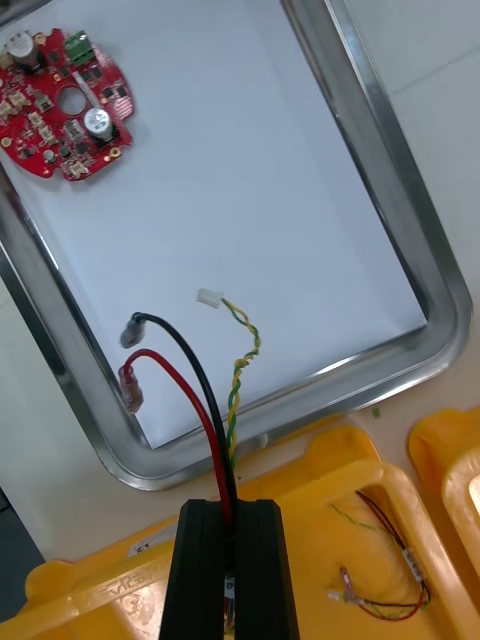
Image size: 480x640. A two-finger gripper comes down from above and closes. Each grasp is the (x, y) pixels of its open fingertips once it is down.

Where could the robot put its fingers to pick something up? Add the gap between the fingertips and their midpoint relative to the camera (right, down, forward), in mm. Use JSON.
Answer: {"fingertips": [[62, 28], [95, 72]], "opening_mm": 32, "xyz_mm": [-96, -170, 246]}

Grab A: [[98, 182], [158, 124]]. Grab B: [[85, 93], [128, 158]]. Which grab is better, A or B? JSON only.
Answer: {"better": "B", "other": "misses"}

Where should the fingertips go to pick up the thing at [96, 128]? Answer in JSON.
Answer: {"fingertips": [[84, 151], [125, 107]]}

